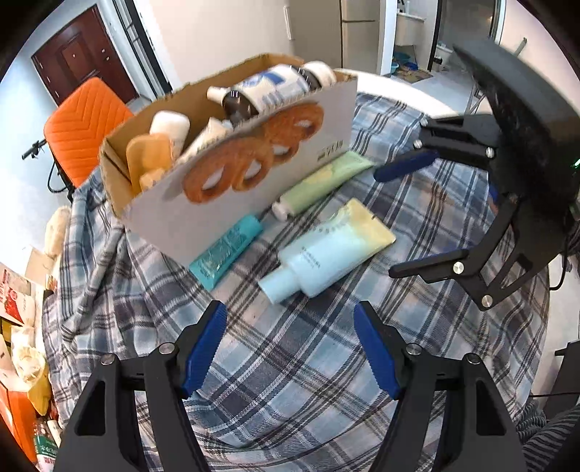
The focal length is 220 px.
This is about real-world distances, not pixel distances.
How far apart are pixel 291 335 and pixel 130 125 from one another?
245mm

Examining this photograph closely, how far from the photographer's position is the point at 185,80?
1.01m

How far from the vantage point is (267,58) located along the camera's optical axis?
19.3 cm

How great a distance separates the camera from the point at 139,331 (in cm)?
14.8

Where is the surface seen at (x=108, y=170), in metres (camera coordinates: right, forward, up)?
(-0.148, 0.130, 0.062)

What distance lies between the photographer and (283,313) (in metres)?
0.16

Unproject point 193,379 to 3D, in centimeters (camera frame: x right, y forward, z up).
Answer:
(-3.7, 6.7, -5.1)

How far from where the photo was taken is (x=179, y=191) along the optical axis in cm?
12.1

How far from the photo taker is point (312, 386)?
0.435 feet

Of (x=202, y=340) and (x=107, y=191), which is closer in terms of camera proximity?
(x=202, y=340)

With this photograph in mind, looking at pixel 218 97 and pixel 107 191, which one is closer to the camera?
pixel 107 191

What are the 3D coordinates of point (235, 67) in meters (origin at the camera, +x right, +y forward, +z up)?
(-0.061, 0.183, 0.197)

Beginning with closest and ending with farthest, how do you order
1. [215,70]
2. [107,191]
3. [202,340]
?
[202,340]
[107,191]
[215,70]

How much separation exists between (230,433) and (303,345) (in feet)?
0.29

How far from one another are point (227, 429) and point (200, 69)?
1.65m

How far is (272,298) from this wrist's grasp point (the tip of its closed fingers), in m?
0.03

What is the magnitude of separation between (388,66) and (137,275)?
2576 millimetres

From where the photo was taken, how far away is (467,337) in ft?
0.43

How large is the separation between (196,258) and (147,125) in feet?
0.49

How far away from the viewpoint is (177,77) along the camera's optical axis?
965 millimetres

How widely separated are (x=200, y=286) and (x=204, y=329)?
96 mm

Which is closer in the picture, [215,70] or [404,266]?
[404,266]

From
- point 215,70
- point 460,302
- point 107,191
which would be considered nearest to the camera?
point 107,191

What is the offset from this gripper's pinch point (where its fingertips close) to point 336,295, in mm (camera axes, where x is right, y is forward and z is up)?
(35, 32, -3)

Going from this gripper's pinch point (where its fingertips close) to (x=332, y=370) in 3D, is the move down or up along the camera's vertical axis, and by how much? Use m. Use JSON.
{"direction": "down", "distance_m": 0.053}

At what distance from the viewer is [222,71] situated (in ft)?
0.58

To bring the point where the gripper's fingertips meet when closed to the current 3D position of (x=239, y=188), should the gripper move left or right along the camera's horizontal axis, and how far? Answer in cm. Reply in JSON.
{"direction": "left", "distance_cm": 3.7}
